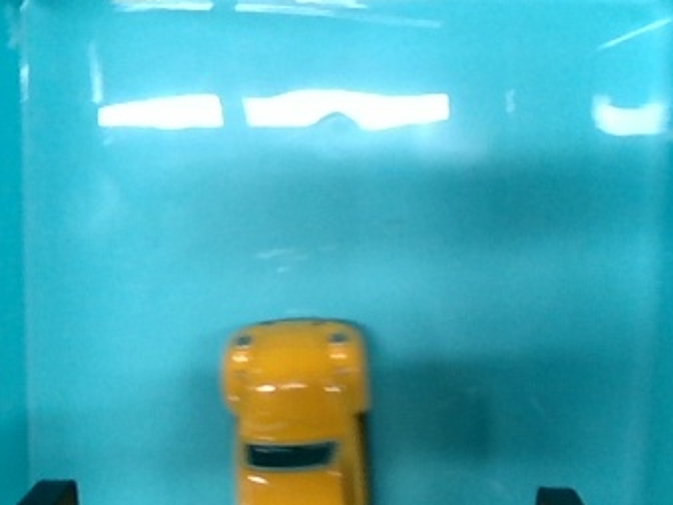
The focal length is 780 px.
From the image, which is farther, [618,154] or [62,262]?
[62,262]

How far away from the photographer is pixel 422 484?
0.918 ft

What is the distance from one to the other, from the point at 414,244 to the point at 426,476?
8.4cm

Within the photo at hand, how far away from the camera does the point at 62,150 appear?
27.9cm

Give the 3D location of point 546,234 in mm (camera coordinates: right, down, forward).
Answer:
(72, -6, 261)

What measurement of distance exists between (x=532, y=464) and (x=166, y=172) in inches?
6.54

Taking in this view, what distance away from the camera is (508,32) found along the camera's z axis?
0.838 ft

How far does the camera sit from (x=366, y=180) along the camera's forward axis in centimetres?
26.9

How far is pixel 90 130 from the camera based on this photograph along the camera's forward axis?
278 mm

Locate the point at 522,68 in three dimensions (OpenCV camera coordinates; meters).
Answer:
(0.062, -0.062, 0.256)

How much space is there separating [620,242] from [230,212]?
135 mm

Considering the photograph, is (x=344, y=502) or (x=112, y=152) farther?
(x=112, y=152)

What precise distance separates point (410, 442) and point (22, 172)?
0.170 metres

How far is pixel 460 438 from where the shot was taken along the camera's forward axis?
27.6cm

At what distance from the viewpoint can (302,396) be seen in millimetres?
251

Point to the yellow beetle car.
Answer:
(300, 470)

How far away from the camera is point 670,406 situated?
0.249 m
